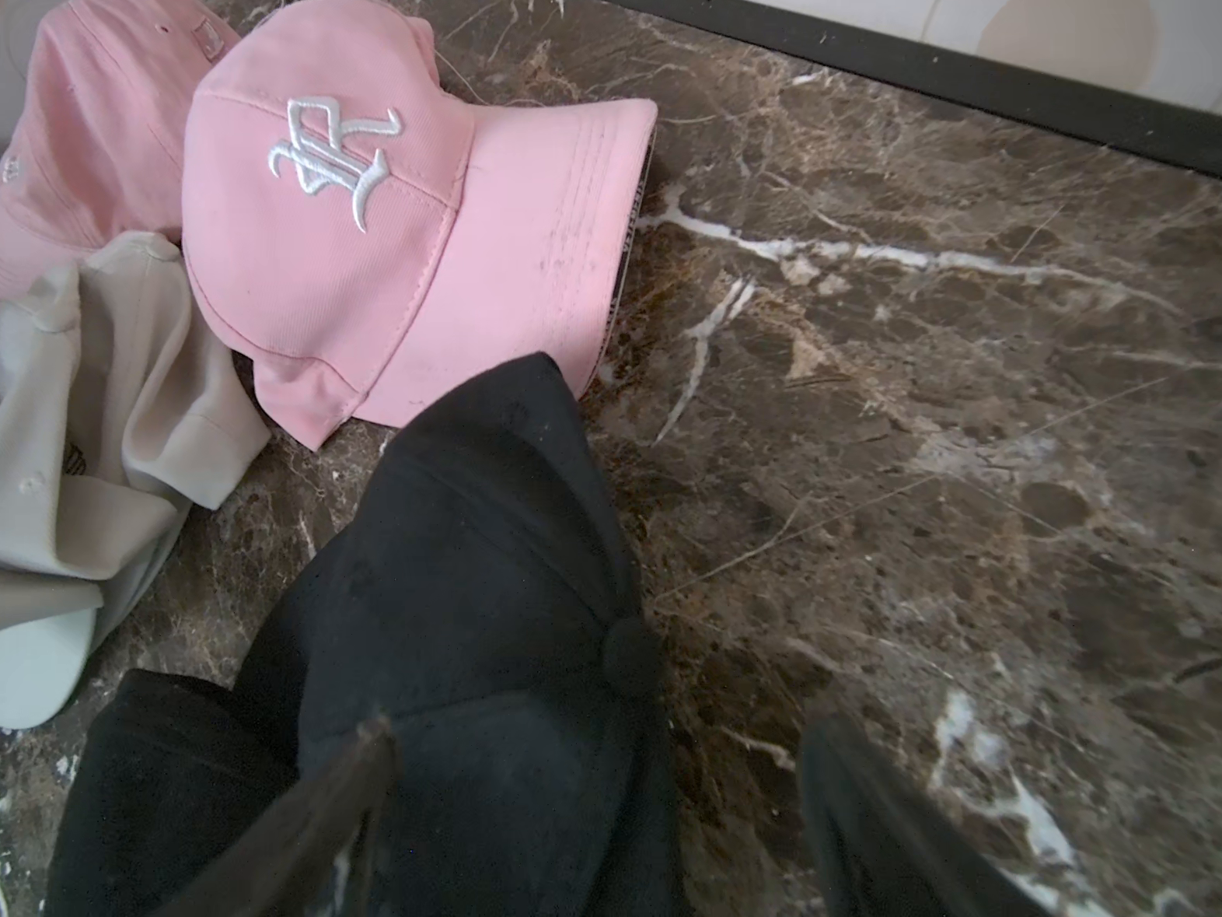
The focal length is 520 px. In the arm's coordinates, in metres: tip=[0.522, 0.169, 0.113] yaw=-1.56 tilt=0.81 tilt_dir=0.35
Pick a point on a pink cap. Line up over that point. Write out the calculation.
Pink cap: at (403, 253)
Going straight down, the gripper lands at: (693, 683)
Gap right in the picture ≈ -0.100 m
Gap up in the picture ≈ 0.149 m
Picture right, in the arm's axes = (cos(yaw), sin(yaw)) = (cos(-1.56), sin(-1.56)) = (0.011, -1.000)
Picture up, in the arm's axes = (-sin(yaw), cos(yaw)) = (1.000, 0.011)
Move = gap right · picture right + gap up · picture up = -0.100 · (0.011, -1.000) + 0.149 · (1.000, 0.011) = (0.148, 0.102) m
Goal = tip + move = (0.522, 0.169) + (0.148, 0.102) = (0.670, 0.271) m
Length of the move = √(0.148² + 0.102²) = 0.180 m
Lined up before the move (within 0.02 m)? 0.180 ≥ 0.02, so no
